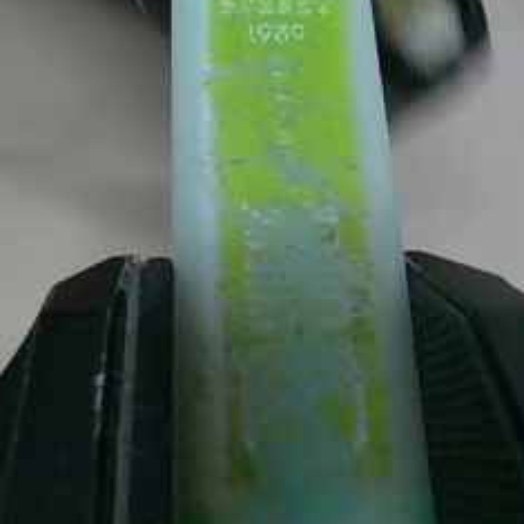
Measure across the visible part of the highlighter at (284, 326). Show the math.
Real size: about 2.3 cm
Opposite edges: (174, 328), (410, 325)
Apparent size = sqrt((410 - 174)^2 + (328 - 325)^2) = 236 px
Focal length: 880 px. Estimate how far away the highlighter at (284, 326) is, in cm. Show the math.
Depth = focal length * real size / apparent size = 880 * 2.3 / 236 = 8.6 cm
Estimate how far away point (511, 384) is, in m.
0.070
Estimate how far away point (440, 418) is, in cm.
7.9
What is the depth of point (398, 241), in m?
0.094
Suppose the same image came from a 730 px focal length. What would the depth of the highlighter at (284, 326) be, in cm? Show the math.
Depth = focal length * real size / apparent size = 730 * 2.3 / 236 = 7.1 cm
